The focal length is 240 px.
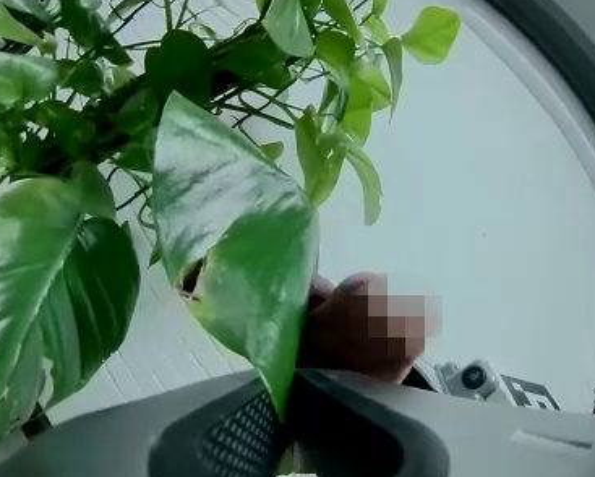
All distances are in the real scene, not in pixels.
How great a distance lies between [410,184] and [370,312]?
0.72m

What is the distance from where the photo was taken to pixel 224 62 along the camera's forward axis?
273 millimetres

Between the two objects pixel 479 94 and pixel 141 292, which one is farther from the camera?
pixel 479 94

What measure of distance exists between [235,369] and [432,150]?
0.89 metres

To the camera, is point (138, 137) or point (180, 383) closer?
point (138, 137)

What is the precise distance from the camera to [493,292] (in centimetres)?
65.2

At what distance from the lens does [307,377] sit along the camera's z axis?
9.8 cm

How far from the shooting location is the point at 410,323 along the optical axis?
84 millimetres

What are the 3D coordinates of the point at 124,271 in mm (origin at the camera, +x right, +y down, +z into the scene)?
(-185, 34, 227)

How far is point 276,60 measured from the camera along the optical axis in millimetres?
308

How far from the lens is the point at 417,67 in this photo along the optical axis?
81.9 cm

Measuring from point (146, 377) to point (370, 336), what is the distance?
723 mm

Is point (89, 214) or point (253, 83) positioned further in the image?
point (253, 83)

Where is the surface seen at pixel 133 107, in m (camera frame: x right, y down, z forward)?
(-0.199, -0.162, 0.248)

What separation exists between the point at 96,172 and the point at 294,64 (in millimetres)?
342

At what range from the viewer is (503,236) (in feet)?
2.28

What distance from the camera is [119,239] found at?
23.1cm
